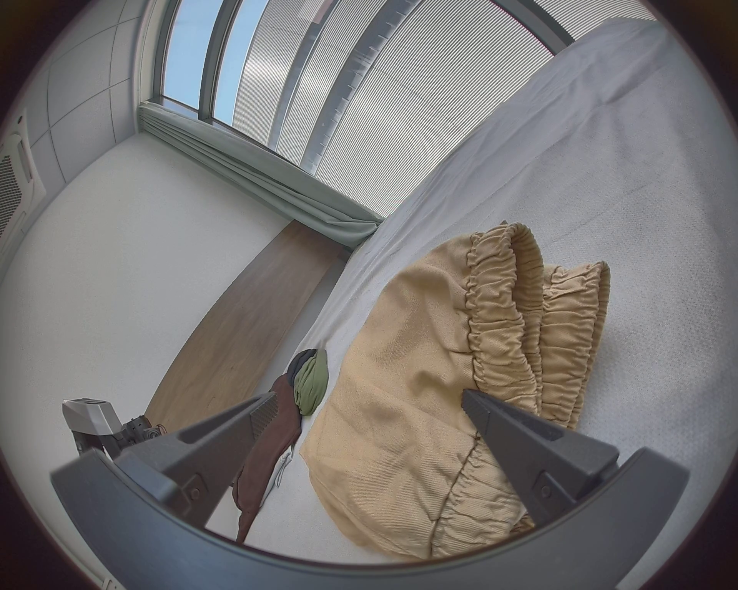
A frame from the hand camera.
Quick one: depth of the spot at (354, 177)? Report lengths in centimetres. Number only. 100.8
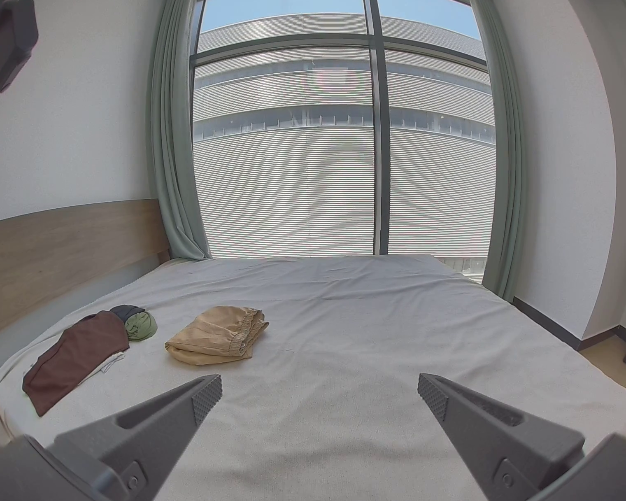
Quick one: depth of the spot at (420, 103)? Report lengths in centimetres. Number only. 127.7
